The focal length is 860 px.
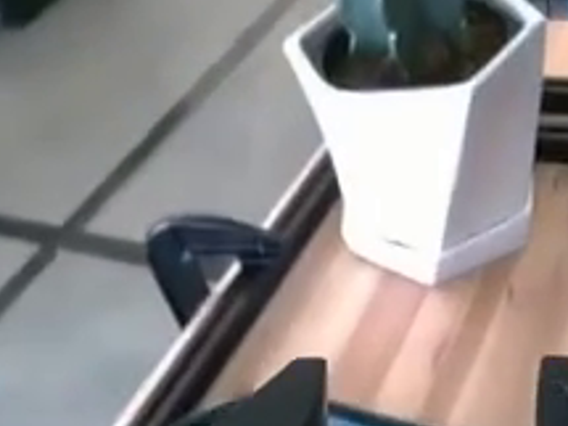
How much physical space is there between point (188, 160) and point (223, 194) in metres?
0.228

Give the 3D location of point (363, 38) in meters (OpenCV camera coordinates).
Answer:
(0.043, -0.093, 0.460)

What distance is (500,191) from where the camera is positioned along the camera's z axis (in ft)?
1.601

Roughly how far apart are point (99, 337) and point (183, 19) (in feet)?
5.142

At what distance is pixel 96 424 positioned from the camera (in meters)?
1.742

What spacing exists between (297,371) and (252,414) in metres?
0.014

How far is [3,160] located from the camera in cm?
272.6

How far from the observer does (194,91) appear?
2.748 m

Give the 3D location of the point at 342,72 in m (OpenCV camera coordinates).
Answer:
(0.034, -0.078, 0.482)

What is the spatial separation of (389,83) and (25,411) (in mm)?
1571

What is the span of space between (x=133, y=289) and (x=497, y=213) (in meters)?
1.635

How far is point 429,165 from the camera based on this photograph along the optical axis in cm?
45.6

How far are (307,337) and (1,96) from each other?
2.802m

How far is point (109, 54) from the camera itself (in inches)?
123.07

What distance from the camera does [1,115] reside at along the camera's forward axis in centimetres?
297.9

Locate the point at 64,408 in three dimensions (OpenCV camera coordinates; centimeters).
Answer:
(-44.9, 40.6, 180.4)

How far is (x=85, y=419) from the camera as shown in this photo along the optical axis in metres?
1.764

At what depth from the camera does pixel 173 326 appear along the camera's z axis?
190.6 centimetres
